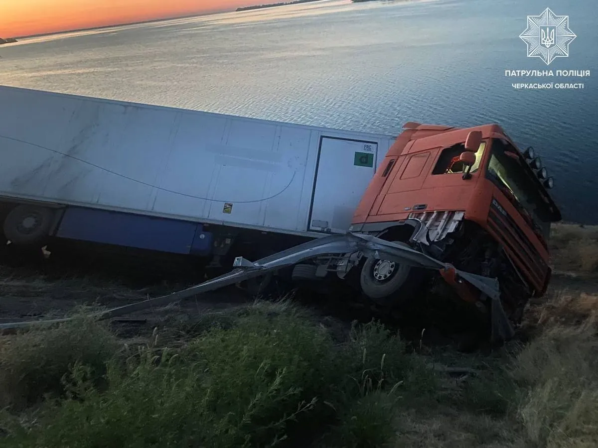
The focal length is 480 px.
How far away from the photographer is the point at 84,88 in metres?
18.0

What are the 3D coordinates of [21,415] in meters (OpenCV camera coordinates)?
(-1.94, 1.34, 3.35)

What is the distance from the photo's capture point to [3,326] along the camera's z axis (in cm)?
500

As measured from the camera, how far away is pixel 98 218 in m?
8.55

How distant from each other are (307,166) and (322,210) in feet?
2.90

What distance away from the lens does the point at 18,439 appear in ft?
7.78

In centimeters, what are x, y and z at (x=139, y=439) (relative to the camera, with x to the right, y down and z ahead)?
(-78, 105, 234)

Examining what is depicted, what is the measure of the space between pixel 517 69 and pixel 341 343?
60.4 ft

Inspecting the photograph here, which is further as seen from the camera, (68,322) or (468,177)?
(468,177)

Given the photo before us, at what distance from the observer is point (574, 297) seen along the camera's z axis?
817 cm

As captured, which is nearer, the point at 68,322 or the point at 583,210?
the point at 68,322

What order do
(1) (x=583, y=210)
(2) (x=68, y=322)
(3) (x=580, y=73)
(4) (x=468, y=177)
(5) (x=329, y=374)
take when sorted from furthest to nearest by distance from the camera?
(3) (x=580, y=73) > (1) (x=583, y=210) > (4) (x=468, y=177) > (2) (x=68, y=322) > (5) (x=329, y=374)

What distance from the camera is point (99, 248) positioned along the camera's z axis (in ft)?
28.2

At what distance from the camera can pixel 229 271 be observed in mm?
8656

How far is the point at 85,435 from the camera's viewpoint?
2324 millimetres

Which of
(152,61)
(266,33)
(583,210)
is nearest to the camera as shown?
(583,210)

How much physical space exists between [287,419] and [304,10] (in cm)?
6390

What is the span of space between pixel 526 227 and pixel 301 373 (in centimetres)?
400

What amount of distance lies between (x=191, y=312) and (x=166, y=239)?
2.15 meters

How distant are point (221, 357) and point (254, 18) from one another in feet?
180

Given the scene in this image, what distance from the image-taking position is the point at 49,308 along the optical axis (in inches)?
260

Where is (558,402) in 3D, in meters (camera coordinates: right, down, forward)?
(1.87, 1.29, 3.47)

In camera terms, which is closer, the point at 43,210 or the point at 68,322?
the point at 68,322
